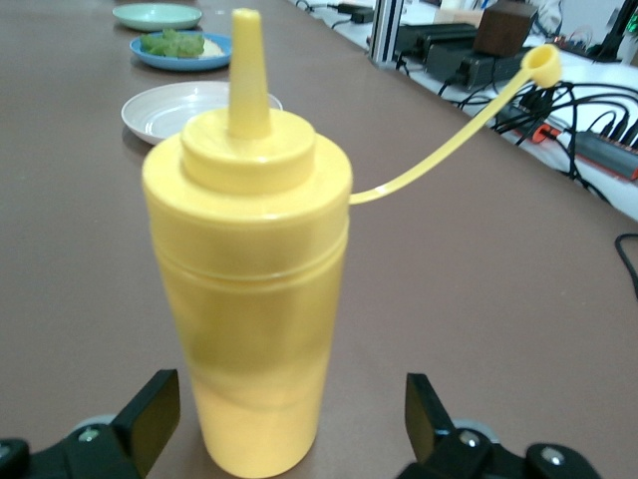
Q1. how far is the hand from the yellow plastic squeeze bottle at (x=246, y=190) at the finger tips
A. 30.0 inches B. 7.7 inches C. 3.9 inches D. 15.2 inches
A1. C

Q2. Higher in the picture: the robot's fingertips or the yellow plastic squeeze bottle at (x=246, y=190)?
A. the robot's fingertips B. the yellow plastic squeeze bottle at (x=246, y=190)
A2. B

